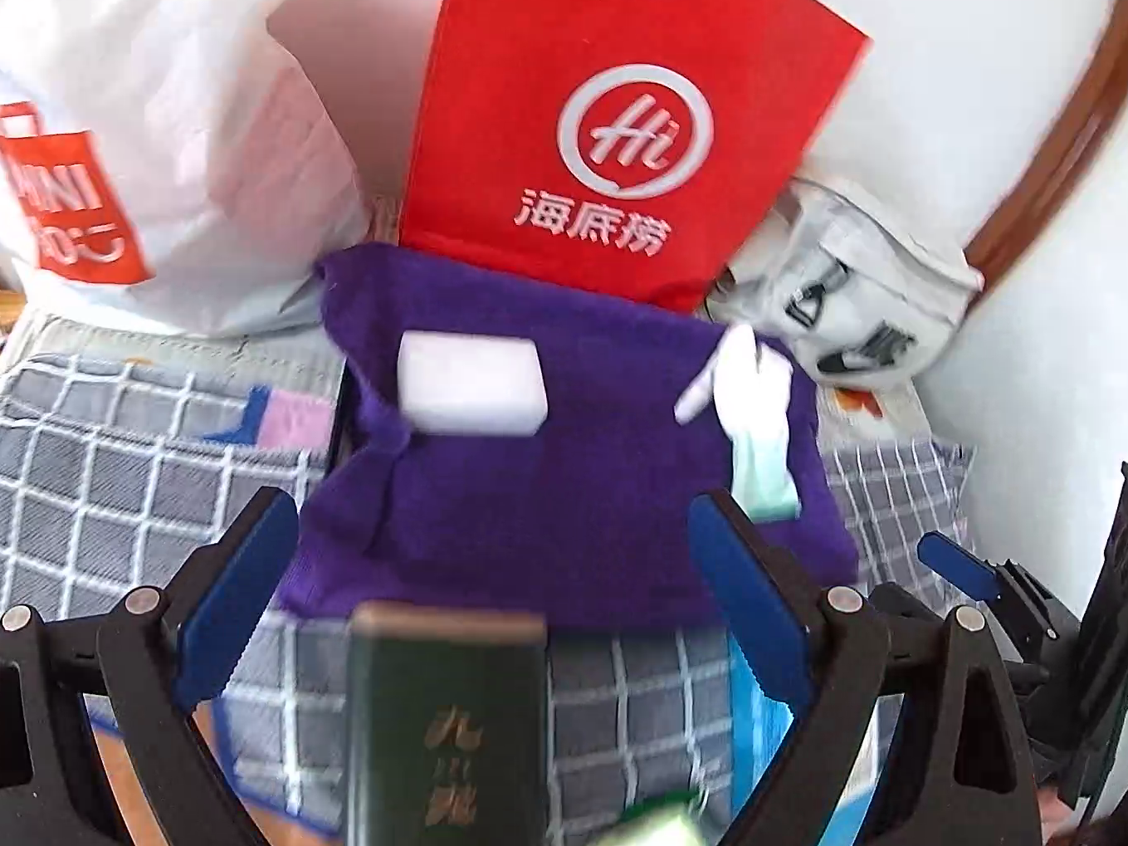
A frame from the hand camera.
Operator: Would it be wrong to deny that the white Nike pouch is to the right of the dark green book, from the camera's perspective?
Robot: yes
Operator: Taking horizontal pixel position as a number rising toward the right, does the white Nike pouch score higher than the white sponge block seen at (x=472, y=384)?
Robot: yes
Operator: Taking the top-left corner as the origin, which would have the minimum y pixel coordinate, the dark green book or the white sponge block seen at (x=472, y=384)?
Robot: the white sponge block
